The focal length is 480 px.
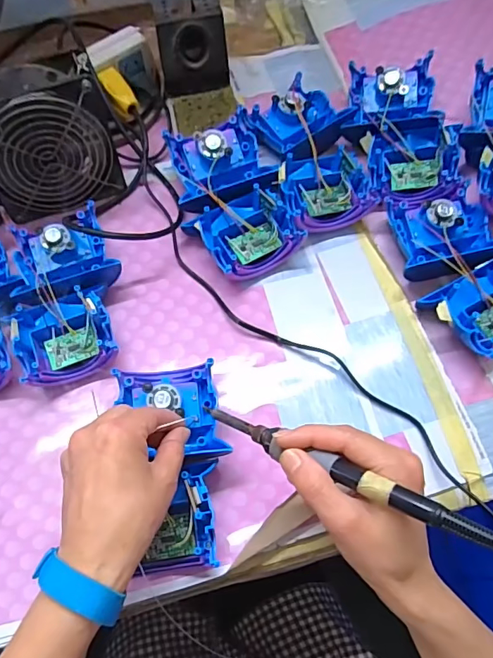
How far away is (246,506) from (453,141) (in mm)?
388

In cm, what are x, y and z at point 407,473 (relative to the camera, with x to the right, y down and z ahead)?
(9.4, 8.5, 27.1)

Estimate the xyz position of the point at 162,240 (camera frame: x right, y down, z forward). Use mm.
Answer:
(-83, -81, 489)

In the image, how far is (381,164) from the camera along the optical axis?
1.674ft

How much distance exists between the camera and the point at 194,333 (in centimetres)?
44.2

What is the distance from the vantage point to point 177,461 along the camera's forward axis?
1.028ft

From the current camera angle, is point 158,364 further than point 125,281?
No

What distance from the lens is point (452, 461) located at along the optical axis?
38.0cm

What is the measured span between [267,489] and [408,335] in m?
0.19

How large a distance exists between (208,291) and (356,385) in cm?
16.2

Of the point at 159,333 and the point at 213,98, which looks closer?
the point at 159,333

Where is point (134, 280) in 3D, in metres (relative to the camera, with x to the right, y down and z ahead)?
(-0.107, -0.042, 0.471)

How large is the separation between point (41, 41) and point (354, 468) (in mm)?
613

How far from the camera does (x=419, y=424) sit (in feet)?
1.28

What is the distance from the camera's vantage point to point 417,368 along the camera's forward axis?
0.42m

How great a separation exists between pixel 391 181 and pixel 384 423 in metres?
0.25

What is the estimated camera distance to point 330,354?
0.42 metres

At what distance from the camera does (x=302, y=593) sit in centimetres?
49.0

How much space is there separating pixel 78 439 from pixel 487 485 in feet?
1.04

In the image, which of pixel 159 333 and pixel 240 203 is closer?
pixel 159 333

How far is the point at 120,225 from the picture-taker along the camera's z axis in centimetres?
50.0

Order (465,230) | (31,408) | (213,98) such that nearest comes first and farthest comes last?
(31,408)
(465,230)
(213,98)

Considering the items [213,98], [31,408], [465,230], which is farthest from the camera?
[213,98]
